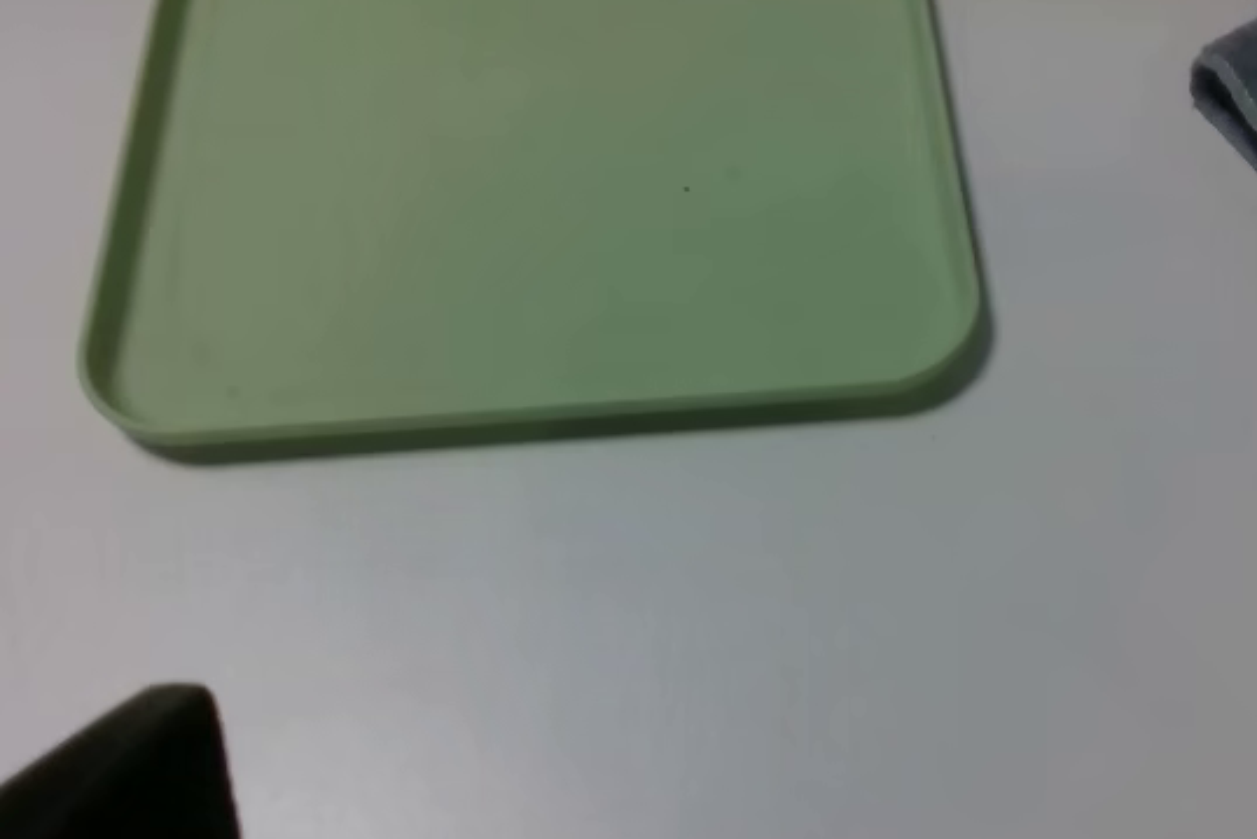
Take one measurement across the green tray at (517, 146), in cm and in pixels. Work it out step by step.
Physical size ≈ 27.3 cm
Edges: (124, 154), (954, 154)
Apparent size = 954 - 124 = 830 px
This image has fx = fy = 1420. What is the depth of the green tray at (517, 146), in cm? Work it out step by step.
Distance from the camera = focal length * physical size / apparent size = 1420 * 27.3 / 830 = 46.7 cm
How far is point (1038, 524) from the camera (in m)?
0.400
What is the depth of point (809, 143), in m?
0.473
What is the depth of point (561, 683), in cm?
38.1
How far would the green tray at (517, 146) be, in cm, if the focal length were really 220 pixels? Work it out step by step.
Distance from the camera = focal length * physical size / apparent size = 220 * 27.3 / 830 = 7.2 cm
